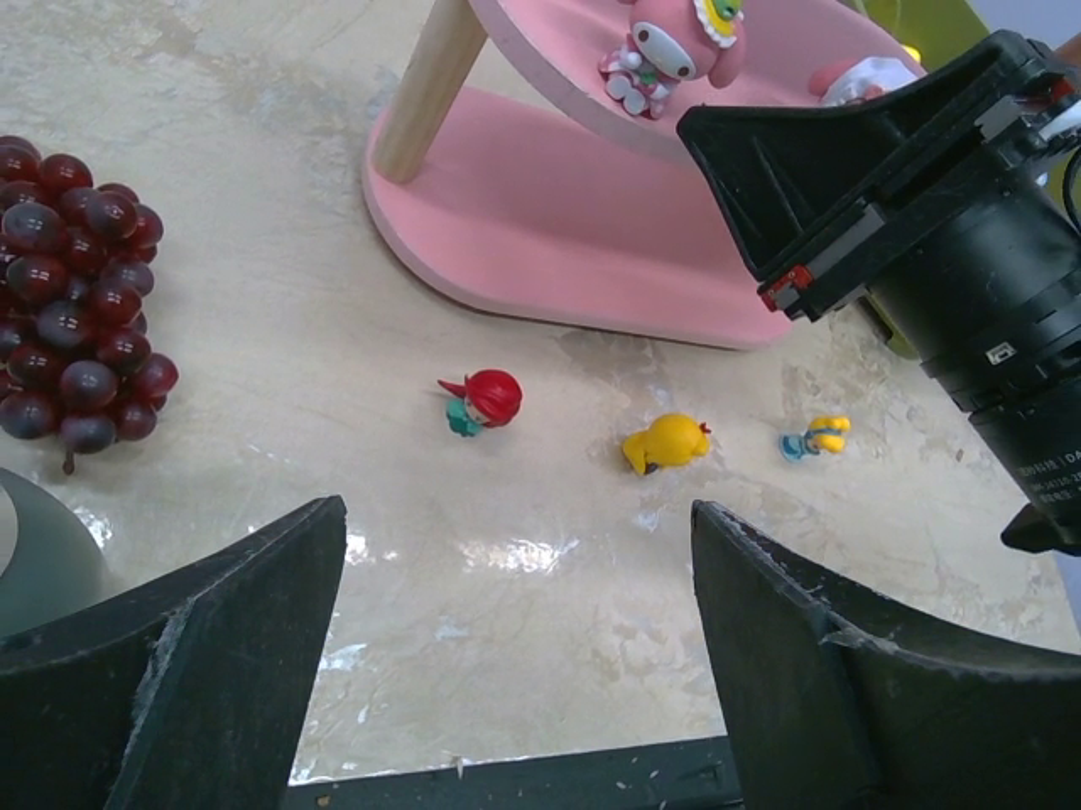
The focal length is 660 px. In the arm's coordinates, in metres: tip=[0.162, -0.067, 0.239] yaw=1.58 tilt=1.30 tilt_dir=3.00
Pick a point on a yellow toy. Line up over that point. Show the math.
Yellow toy: pixel (678, 439)
Spot straight below the gripper: (317, 622)
Gap right in the image ≈ 0.200 m
Gap up in the image ≈ 0.119 m
Image right, in the arm's axes = (cos(yaw), sin(yaw)) = (cos(1.58), sin(1.58)) = (-0.009, 1.000)
Image up, in the arm's axes = (-sin(yaw), cos(yaw)) = (-1.000, -0.009)
Move = gap right * image right + gap up * image up = 0.200 * (-0.009, 1.000) + 0.119 * (-1.000, -0.009) = (-0.121, 0.199) m
Goal = tip + move = (0.162, -0.067) + (-0.121, 0.199) = (0.041, 0.132) m
Distance to move = sqrt((-0.121)^2 + 0.199^2) = 0.233 m
Already lined up (within 0.02 m)? 0.233 >= 0.02, so no
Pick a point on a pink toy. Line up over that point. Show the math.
Pink toy: pixel (681, 41)
Spot straight below the gripper: (317, 622)
Gap right in the image ≈ 0.064 m
Gap up in the image ≈ 0.193 m
Image right, in the arm's axes = (cos(yaw), sin(yaw)) = (cos(1.58), sin(1.58)) = (-0.009, 1.000)
Image up, in the arm's axes = (-sin(yaw), cos(yaw)) = (-1.000, -0.009)
Move = gap right * image right + gap up * image up = 0.064 * (-0.009, 1.000) + 0.193 * (-1.000, -0.009) = (-0.194, 0.062) m
Goal = tip + move = (0.162, -0.067) + (-0.194, 0.062) = (-0.032, -0.005) m
Distance to move = sqrt((-0.194)^2 + 0.062^2) = 0.204 m
Already lined up (within 0.02 m)? 0.204 >= 0.02, so no
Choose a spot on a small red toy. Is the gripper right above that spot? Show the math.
Small red toy: pixel (490, 397)
Spot straight below the gripper: (317, 622)
Gap right in the image ≈ 0.070 m
Gap up in the image ≈ 0.122 m
Image right, in the arm's axes = (cos(yaw), sin(yaw)) = (cos(1.58), sin(1.58)) = (-0.009, 1.000)
Image up, in the arm's axes = (-sin(yaw), cos(yaw)) = (-1.000, -0.009)
Move = gap right * image right + gap up * image up = 0.070 * (-0.009, 1.000) + 0.122 * (-1.000, -0.009) = (-0.123, 0.069) m
Goal = tip + move = (0.162, -0.067) + (-0.123, 0.069) = (0.039, 0.002) m
Distance to move = sqrt((-0.123)^2 + 0.069^2) = 0.141 m
Lined up (within 0.02 m)? 0.141 >= 0.02, so no
